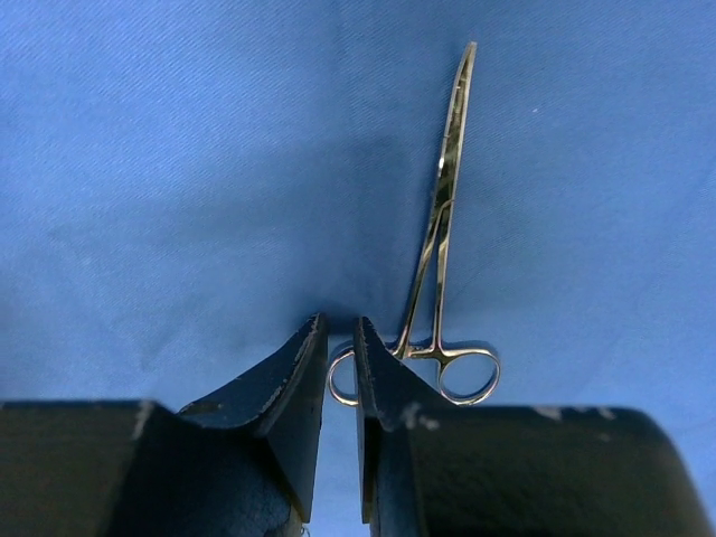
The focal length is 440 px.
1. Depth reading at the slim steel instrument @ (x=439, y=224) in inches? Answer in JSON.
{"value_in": 5.2}
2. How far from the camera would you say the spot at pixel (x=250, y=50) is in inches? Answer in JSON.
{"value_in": 4.1}
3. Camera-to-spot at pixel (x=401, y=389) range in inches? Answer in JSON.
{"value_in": 3.3}
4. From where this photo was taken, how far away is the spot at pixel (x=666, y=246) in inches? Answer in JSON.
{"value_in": 5.6}
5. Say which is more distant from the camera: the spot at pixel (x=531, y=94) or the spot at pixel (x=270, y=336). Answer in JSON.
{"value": "spot at pixel (x=270, y=336)"}
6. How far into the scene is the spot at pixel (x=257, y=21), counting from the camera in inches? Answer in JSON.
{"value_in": 4.0}
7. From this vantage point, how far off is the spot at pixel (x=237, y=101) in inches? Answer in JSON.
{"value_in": 4.3}
